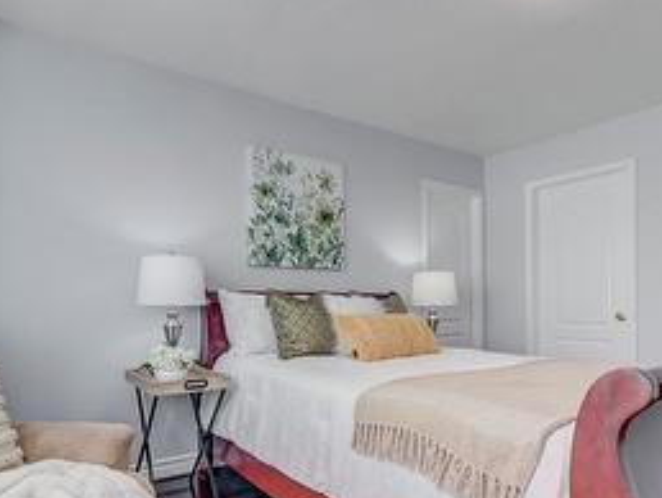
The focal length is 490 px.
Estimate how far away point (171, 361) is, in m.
2.410
